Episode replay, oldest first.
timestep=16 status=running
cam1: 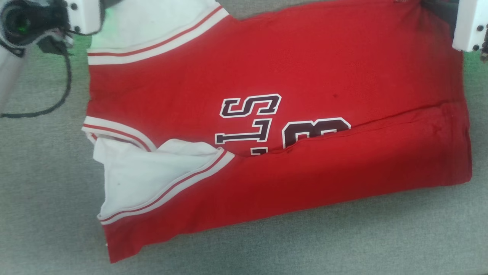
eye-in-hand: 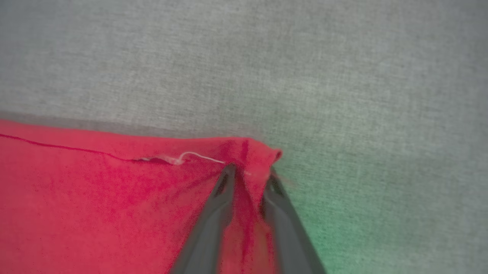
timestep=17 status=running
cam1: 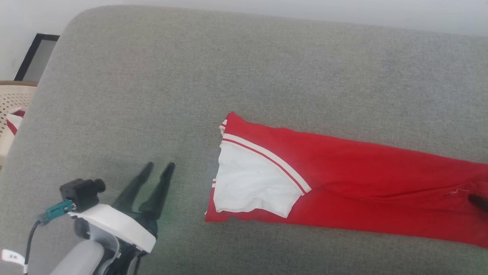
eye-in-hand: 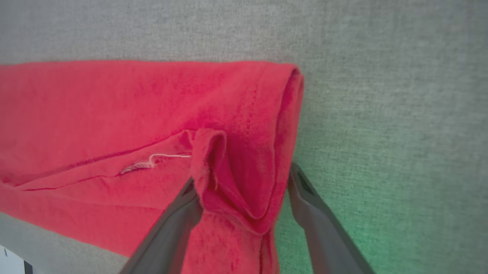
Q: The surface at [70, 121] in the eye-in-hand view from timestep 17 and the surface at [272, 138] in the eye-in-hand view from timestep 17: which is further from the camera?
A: surface at [70, 121] in the eye-in-hand view from timestep 17
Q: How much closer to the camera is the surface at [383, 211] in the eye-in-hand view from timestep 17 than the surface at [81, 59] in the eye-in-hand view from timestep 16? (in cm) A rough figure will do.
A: 3
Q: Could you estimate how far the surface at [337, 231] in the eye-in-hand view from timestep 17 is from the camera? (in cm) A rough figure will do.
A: 6
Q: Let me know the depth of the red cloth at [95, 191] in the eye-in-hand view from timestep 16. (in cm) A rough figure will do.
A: 10
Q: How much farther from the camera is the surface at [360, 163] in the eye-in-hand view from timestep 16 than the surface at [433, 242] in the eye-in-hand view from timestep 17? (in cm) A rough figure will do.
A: 3
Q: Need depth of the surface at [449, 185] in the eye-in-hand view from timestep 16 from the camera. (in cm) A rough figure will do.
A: 10
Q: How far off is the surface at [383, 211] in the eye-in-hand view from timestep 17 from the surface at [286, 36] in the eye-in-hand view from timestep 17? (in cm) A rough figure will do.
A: 9
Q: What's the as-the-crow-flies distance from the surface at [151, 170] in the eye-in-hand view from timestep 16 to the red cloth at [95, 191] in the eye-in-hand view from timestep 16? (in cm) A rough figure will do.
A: 3
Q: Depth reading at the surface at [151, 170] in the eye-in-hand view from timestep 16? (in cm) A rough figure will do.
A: 10
